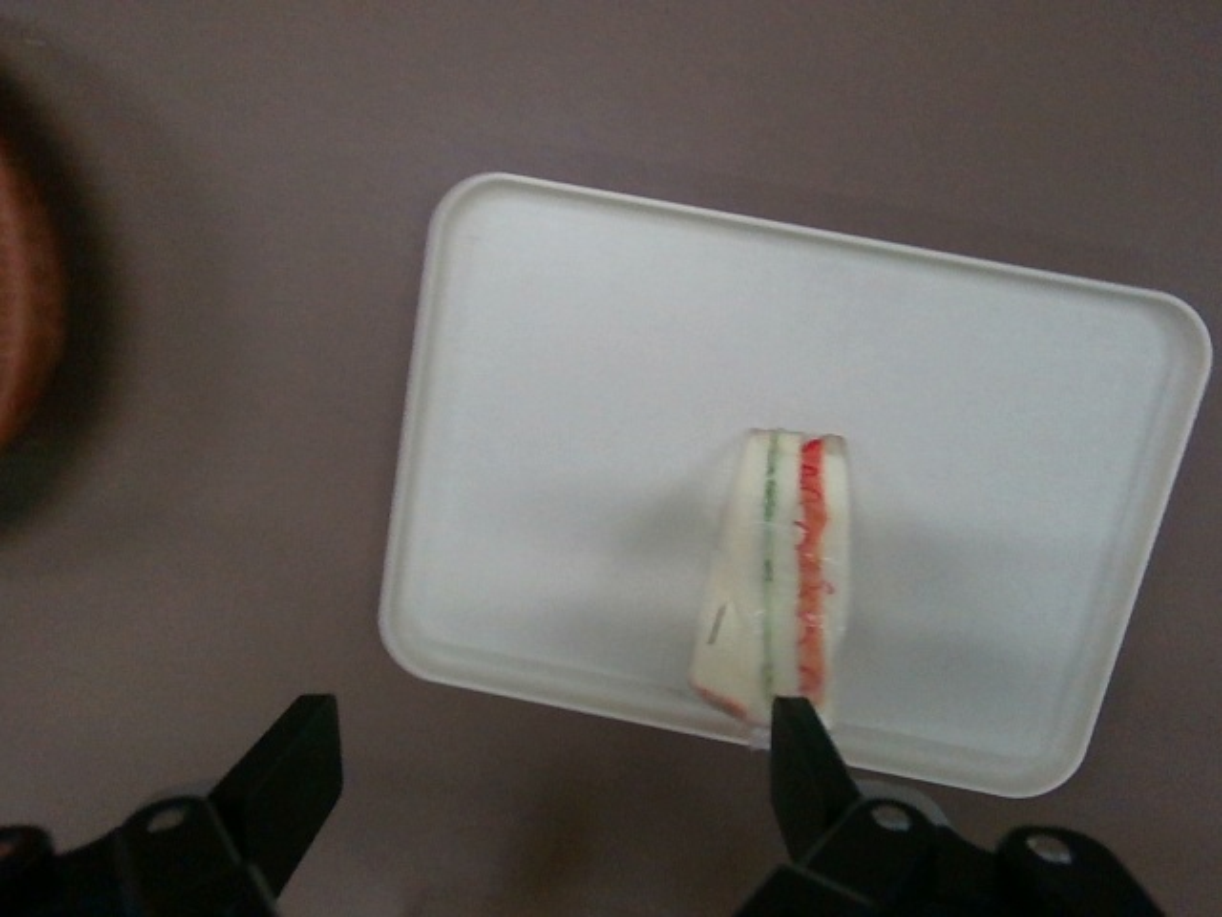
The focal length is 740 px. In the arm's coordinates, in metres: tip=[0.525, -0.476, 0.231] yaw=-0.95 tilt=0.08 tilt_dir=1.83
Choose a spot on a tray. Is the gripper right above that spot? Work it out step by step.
Tray: pixel (608, 339)
Going straight down, the gripper lands at: (624, 508)
Gap right in the image ≈ -0.007 m
Gap up in the image ≈ 0.088 m
Image right, in the arm's axes = (cos(yaw), sin(yaw)) = (cos(-0.95), sin(-0.95)) = (0.582, -0.813)
Image up, in the arm's axes = (-sin(yaw), cos(yaw)) = (0.813, 0.582)
Move = gap right × image right + gap up × image up = -0.007 × (0.582, -0.813) + 0.088 × (0.813, 0.582) = (0.067, 0.057) m
New position = tip + move = (0.525, -0.476) + (0.067, 0.057) = (0.592, -0.419) m
Distance to move = √(0.067² + 0.057²) = 0.088 m
Lined up (within 0.02 m)? 0.088 ≥ 0.02, so no
